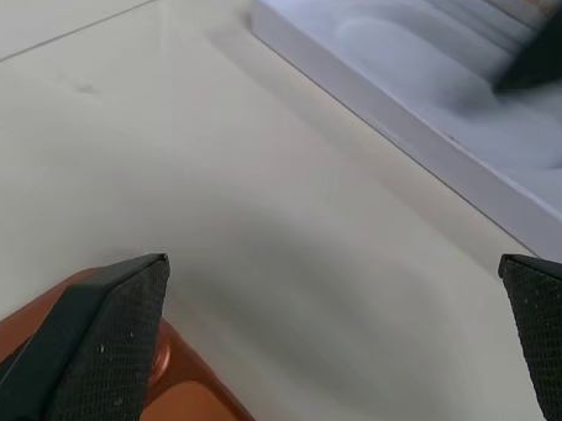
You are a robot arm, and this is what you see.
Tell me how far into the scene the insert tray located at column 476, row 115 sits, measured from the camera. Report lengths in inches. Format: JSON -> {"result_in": 8.8}
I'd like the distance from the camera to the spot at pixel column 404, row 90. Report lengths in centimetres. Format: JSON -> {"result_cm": 23.1}
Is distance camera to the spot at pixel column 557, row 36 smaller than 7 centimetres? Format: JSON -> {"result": false}
